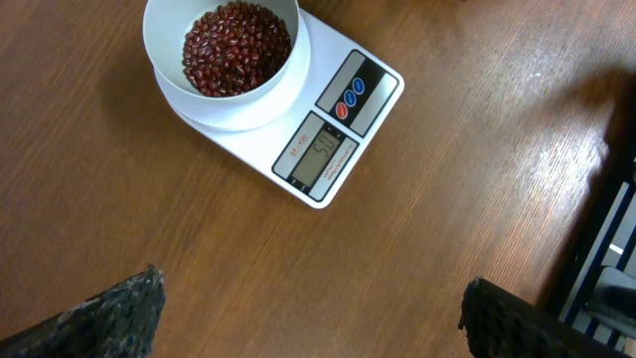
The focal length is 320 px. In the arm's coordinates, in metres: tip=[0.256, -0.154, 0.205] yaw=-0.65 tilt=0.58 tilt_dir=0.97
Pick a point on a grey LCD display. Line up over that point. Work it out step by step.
Grey LCD display: at (319, 154)
Where the gripper would land: (324, 244)
Gap right in the picture: about -0.005 m
Gap up in the picture: about 0.082 m
Picture right, in the arm's axes = (cos(yaw), sin(yaw)) = (cos(-0.65), sin(-0.65)) = (0.796, -0.605)
Picture up, in the arm's axes = (-sin(yaw), cos(yaw)) = (0.605, 0.796)
Move = gap right * picture right + gap up * picture up = -0.005 * (0.796, -0.605) + 0.082 * (0.605, 0.796) = (0.046, 0.068) m
Goal = tip + move = (0.256, -0.154) + (0.046, 0.068) = (0.302, -0.086) m
Length of the move = sqrt(0.046^2 + 0.068^2) = 0.082 m
Already lined up (within 0.02 m)? 0.082 >= 0.02, so no
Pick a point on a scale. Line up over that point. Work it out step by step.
Scale: at (299, 133)
Where the gripper would land: (324, 244)
Gap right in the picture: about -0.023 m
Gap up in the picture: about 0.102 m
Picture right, in the arm's axes = (cos(yaw), sin(yaw)) = (cos(-0.65), sin(-0.65)) = (0.796, -0.605)
Picture up, in the arm's axes = (-sin(yaw), cos(yaw)) = (0.605, 0.796)
Move = gap right * picture right + gap up * picture up = -0.023 * (0.796, -0.605) + 0.102 * (0.605, 0.796) = (0.043, 0.095) m
Goal = tip + move = (0.256, -0.154) + (0.043, 0.095) = (0.299, -0.059) m
Length of the move = sqrt(0.043^2 + 0.095^2) = 0.104 m
Already lined up (within 0.02 m)? 0.104 >= 0.02, so no
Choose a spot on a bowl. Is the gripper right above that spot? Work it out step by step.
Bowl: at (171, 15)
Where the gripper would land: (324, 244)
Gap right in the picture: about -0.129 m
Gap up in the picture: about 0.192 m
Picture right, in the arm's axes = (cos(yaw), sin(yaw)) = (cos(-0.65), sin(-0.65)) = (0.796, -0.605)
Picture up, in the arm's axes = (-sin(yaw), cos(yaw)) = (0.605, 0.796)
Move = gap right * picture right + gap up * picture up = -0.129 * (0.796, -0.605) + 0.192 * (0.605, 0.796) = (0.013, 0.231) m
Goal = tip + move = (0.256, -0.154) + (0.013, 0.231) = (0.269, 0.077) m
Length of the move = sqrt(0.013^2 + 0.231^2) = 0.231 m
Lined up (within 0.02 m)? 0.231 >= 0.02, so no
